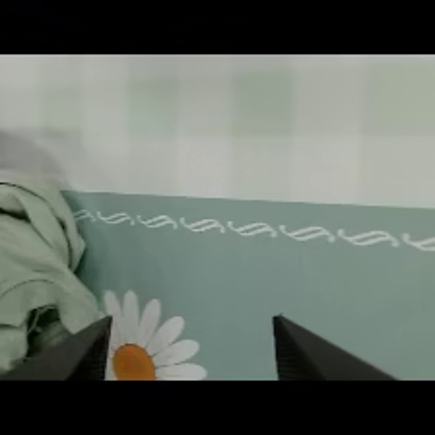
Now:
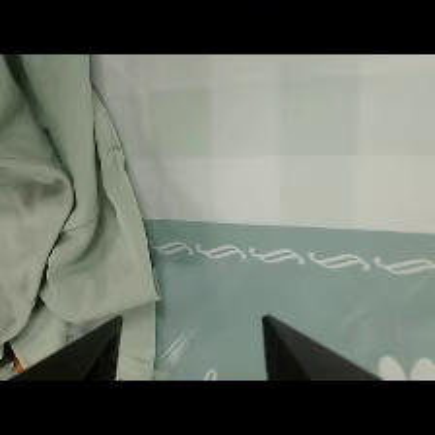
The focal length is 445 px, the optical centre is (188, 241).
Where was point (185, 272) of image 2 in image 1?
[377, 269]
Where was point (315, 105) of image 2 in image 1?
out of view
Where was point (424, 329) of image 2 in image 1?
out of view
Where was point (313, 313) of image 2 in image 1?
out of view
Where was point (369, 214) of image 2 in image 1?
out of view
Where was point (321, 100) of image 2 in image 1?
out of view
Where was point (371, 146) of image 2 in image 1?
out of view
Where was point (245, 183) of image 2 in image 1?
out of view
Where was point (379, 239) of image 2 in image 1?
out of view
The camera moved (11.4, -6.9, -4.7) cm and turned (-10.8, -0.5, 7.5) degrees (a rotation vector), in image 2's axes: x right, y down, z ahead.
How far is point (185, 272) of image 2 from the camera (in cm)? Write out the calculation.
Match in image 1: (377, 269)
Lens distortion: small
Without the rotation = (377, 269) rotated by (10.8, 0.5, -7.5) degrees = (380, 159)
Shift in x = 380 - 185 = 195 px
Pixels from centre = 380 - 188 = 192 px
Depth = (focal length · move right - pixels from centre · move ahead) / shift = (445 · 11.4 - 192 · (-4.7)) / 195 = (5073 - (-902.4)) / 195 = 5975.4 / 195 = 30.6 cm
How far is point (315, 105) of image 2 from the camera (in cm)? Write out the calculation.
Match in image 1: out of view, so can't triangulate
Depth ≈ 23.7 cm
